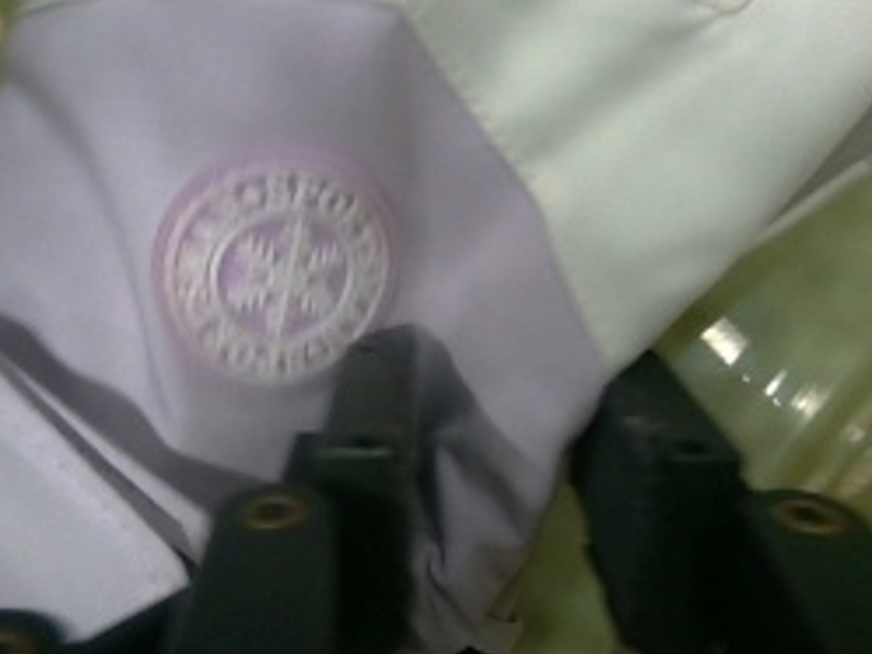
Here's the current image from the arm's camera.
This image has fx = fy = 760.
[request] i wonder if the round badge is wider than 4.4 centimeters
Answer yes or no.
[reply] no
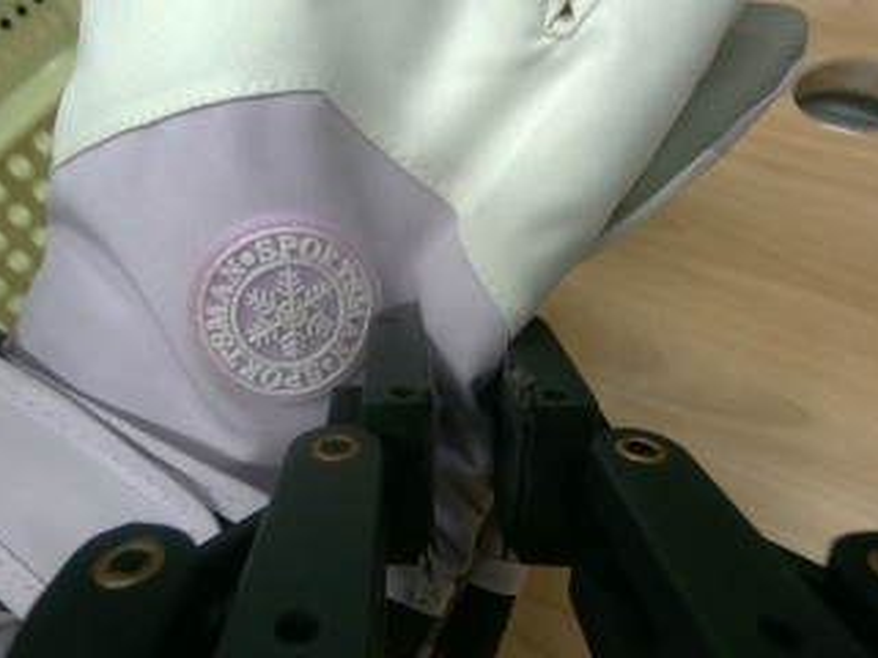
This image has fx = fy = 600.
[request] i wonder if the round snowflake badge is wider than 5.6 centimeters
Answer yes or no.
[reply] no
